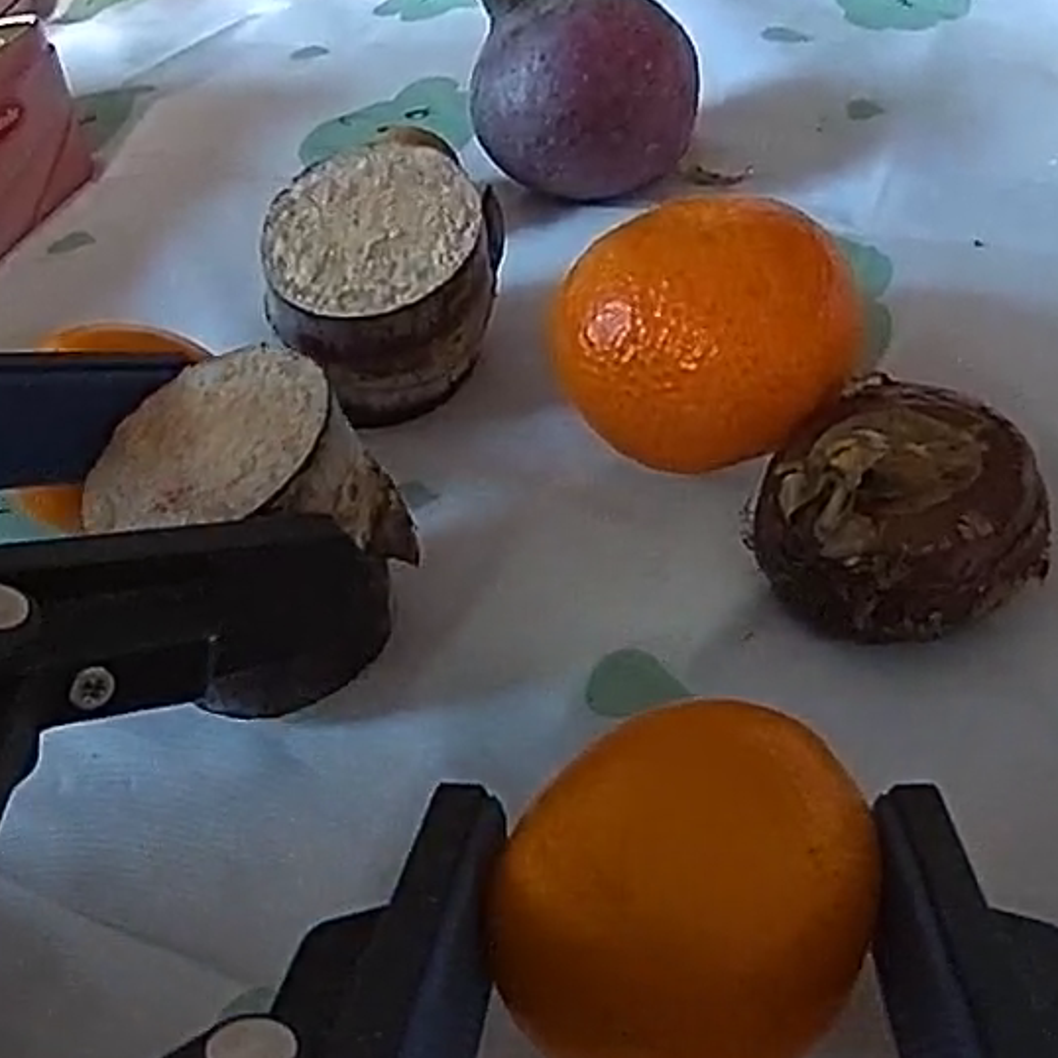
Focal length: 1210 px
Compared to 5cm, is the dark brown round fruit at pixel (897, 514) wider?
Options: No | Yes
No

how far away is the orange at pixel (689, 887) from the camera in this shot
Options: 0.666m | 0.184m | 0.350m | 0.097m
0.097m

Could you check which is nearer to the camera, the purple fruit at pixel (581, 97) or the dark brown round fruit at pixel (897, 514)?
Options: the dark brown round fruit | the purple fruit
the dark brown round fruit

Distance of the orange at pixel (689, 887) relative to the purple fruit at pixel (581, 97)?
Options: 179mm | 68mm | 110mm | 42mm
179mm

